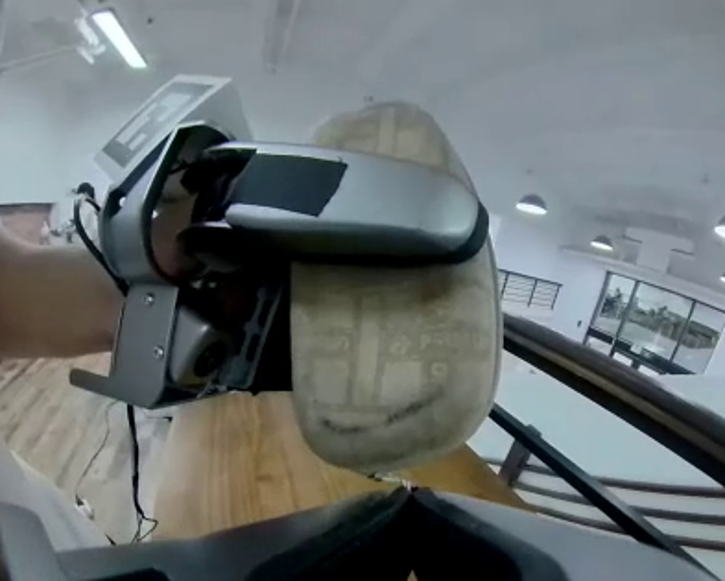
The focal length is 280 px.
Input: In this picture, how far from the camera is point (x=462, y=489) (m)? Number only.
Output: 0.390
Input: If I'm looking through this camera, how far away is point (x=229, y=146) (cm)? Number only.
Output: 12.4
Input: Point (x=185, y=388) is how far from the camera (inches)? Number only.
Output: 5.1
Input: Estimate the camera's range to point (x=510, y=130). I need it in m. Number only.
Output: 3.632
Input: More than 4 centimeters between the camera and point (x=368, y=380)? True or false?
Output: true
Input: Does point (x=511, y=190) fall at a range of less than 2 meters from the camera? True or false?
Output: false
